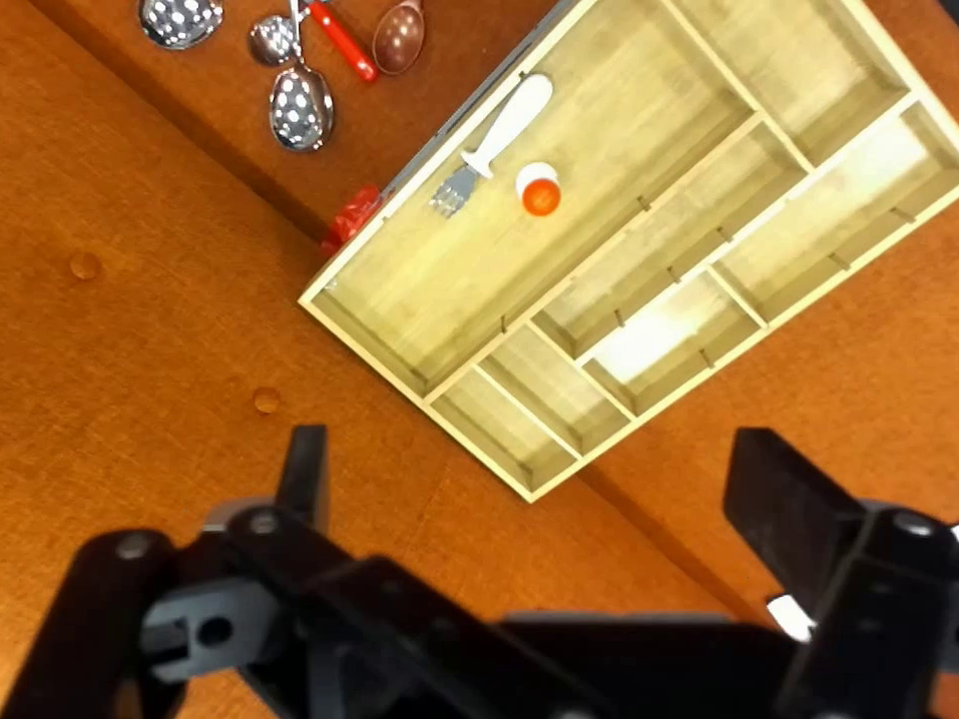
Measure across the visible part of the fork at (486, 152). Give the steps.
Real span ≈ 13.8 cm
Edge pixels: (438, 211), (548, 79)
Span in pixels = sqrt((548 - 438)^2 + (211 - 79)^2) = 172 px
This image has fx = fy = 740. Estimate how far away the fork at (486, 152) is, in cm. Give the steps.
Distance = focal length * real span / span in pixels = 740 * 13.8 / 172 = 59.4 cm
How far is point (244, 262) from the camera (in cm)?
67.6
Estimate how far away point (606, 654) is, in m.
0.09
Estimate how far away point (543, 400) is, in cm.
72.0
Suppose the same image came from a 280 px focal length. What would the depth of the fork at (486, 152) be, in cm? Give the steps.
Distance = focal length * real span / span in pixels = 280 * 13.8 / 172 = 22.5 cm
